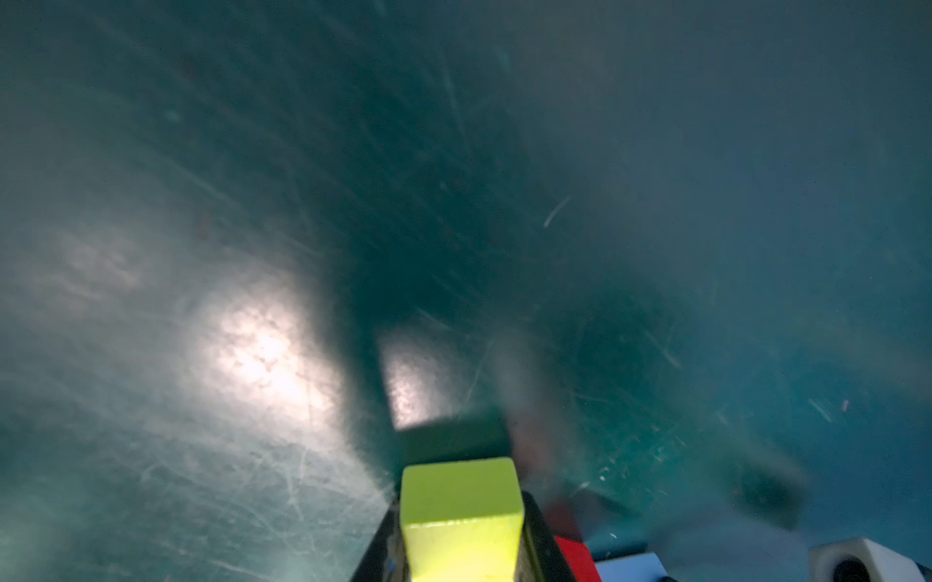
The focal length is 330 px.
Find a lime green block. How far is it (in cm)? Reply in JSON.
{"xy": [461, 500], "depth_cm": 8.0}
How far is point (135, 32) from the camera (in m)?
0.039
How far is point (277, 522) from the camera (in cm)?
9.1
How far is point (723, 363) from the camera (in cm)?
9.1
